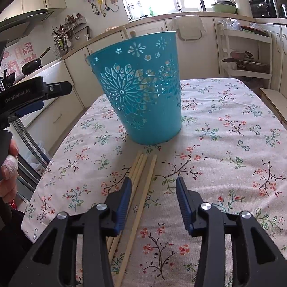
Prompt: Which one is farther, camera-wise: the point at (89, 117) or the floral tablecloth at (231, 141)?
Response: The point at (89, 117)

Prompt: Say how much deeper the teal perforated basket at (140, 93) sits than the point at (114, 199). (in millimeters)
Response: 64 mm

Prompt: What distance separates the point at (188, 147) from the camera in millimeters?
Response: 192 mm

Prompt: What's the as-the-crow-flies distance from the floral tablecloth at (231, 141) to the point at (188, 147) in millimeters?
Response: 69 mm

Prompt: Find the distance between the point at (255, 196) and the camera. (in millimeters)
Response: 103 mm

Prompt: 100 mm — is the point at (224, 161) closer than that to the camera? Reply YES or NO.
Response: NO

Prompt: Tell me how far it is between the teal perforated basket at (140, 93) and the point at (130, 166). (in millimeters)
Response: 103 mm

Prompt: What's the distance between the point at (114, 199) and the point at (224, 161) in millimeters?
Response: 143 mm

